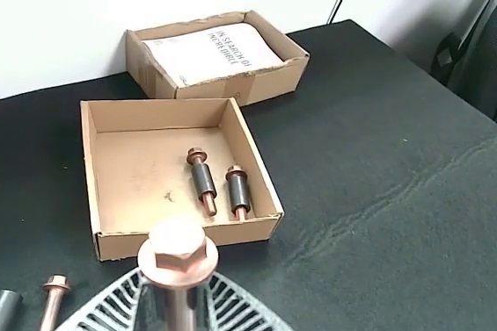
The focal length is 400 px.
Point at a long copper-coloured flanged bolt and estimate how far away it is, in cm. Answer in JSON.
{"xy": [55, 285], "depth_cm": 28.5}
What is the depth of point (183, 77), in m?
0.416
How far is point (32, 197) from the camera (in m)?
0.337
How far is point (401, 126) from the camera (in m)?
0.536
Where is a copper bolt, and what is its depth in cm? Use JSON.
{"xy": [196, 157], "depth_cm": 38.7}
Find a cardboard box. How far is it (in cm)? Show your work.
Location: (252, 87)
Edge pixels: (133, 77), (300, 47)
Apparent span = √((300 - 133)² + (77 - 47)²) = 170 px
Physical span ≈ 20.3 cm
Depth = focal length × physical span / apparent span = 400 × 20.3 / 170 = 47.8 cm
